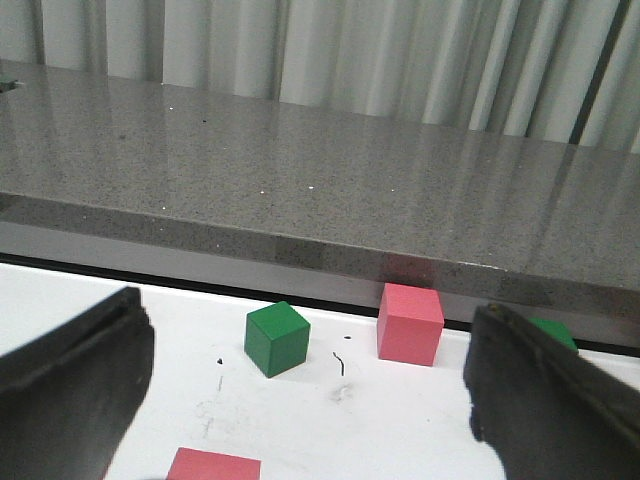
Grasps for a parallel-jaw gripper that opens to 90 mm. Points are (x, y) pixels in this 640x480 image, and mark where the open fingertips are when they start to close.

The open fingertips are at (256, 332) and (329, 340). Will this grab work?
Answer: No

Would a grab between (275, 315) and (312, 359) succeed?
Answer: Yes

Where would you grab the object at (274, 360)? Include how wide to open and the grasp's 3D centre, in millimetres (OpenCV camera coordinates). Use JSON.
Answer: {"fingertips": [[239, 355], [311, 331]], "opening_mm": 85, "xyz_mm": [-45, 129, 506]}

